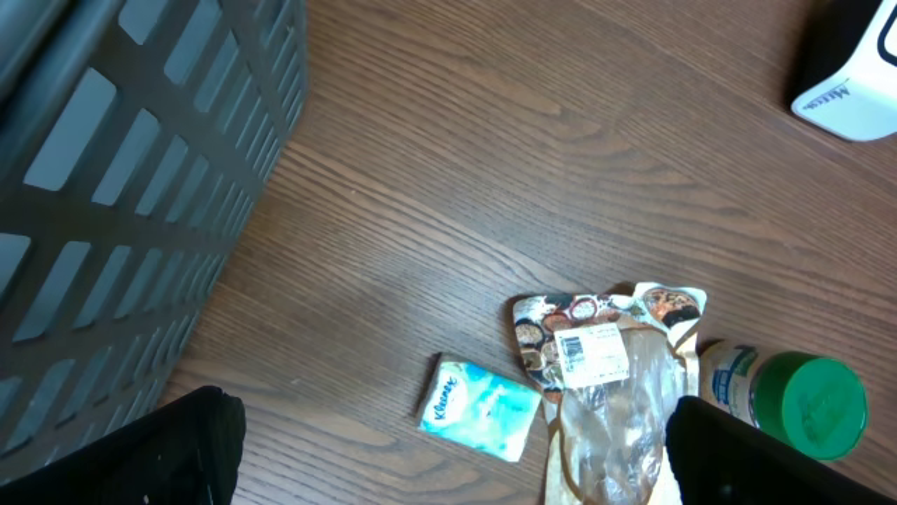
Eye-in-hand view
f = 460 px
[request] From which side should air be blown at the green-lidded jar to move it away from the photo's middle, right or left?
[reply] left
[request] If the green-lidded jar is the target, which direction of camera turn would correct the aim, right or left?
[reply] right
